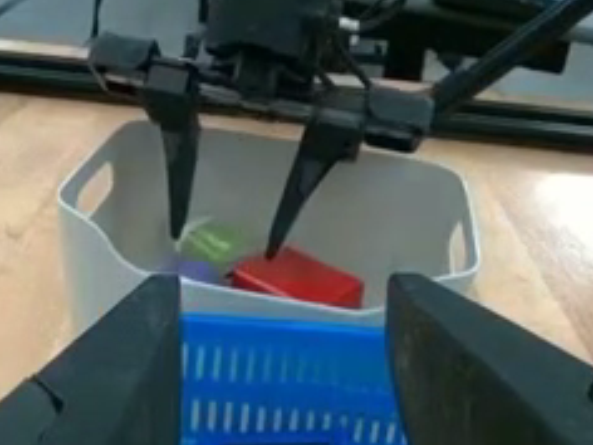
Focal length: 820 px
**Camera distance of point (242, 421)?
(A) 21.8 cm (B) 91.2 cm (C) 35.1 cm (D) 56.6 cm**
C

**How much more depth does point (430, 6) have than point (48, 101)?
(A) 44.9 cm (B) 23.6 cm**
B

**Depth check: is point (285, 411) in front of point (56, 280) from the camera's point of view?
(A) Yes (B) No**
A

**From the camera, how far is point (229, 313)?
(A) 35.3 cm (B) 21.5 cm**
A

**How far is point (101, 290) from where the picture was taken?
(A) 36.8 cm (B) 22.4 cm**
A

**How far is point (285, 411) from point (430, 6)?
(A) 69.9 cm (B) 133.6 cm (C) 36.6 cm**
A

